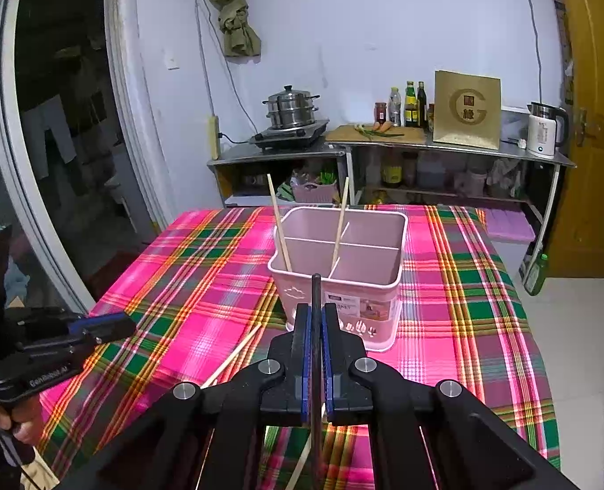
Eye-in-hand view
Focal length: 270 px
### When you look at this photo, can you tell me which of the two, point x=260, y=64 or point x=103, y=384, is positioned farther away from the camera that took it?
point x=260, y=64

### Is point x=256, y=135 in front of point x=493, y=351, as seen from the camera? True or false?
false

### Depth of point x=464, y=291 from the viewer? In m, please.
around 0.36 metres

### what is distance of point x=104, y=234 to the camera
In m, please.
around 2.41 metres

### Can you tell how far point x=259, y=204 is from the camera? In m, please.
around 1.46 metres

